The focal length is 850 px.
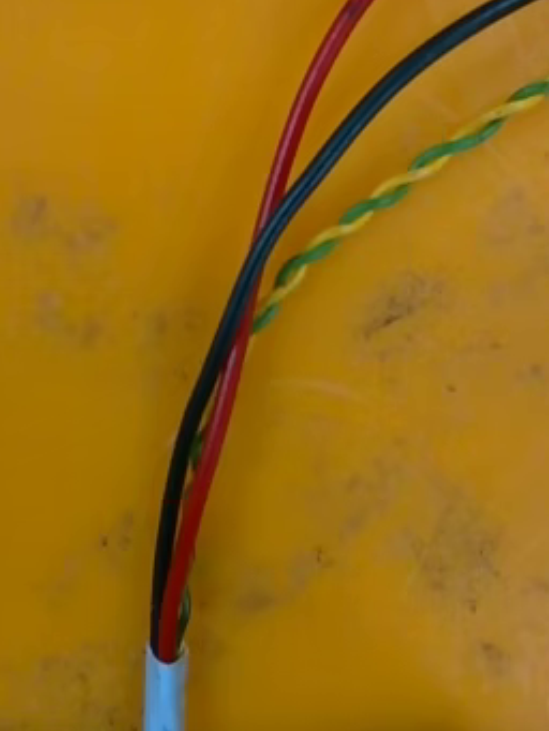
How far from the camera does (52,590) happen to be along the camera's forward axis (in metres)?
0.094

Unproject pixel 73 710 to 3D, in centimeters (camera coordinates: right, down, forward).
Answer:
(-2.4, 4.1, 9.8)

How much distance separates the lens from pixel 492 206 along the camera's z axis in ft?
0.287

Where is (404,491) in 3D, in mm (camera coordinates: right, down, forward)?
(14, 14, 95)

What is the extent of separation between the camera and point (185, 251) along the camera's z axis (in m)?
0.086

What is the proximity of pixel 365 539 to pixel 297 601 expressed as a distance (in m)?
0.011

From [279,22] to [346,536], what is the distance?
5.4 centimetres

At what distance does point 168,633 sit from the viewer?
0.306 feet

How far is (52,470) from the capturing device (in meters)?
0.090

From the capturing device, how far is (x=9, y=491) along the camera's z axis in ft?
0.297

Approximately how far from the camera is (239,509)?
93mm

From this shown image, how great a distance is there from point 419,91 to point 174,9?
0.025 metres

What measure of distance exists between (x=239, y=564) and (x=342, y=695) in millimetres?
21

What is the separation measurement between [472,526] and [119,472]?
0.040 meters

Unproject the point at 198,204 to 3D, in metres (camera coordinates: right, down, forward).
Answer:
(-0.008, -0.016, 0.085)

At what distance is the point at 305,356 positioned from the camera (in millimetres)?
90

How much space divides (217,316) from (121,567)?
31 millimetres

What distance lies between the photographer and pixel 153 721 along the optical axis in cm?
9.6
